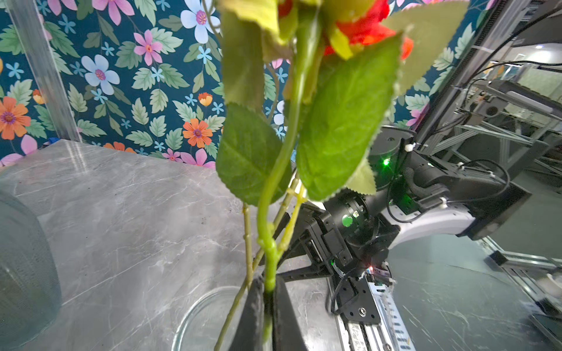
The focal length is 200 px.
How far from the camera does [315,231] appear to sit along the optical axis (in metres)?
0.22

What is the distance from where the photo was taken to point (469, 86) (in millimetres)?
480

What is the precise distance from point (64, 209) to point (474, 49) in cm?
93.9

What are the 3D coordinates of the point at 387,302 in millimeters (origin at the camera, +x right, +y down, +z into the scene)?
(228, 226, 377)

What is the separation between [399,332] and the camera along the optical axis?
1.120 feet

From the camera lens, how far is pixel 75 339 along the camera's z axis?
25.0 centimetres

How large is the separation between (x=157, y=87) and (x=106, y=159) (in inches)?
8.77

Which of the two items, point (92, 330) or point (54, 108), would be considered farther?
point (54, 108)

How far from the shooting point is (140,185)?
47.2 cm

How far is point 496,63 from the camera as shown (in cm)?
42.0

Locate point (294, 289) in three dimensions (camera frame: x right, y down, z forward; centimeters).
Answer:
(4.7, 19.4, 36.2)

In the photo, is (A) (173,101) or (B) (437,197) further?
(A) (173,101)

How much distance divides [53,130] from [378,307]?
0.90 m

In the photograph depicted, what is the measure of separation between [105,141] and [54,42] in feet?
0.80

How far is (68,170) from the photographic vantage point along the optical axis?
45.8cm

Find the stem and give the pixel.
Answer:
[262, 212]

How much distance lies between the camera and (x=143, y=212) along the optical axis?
0.42m

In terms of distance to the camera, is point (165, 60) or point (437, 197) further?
point (165, 60)
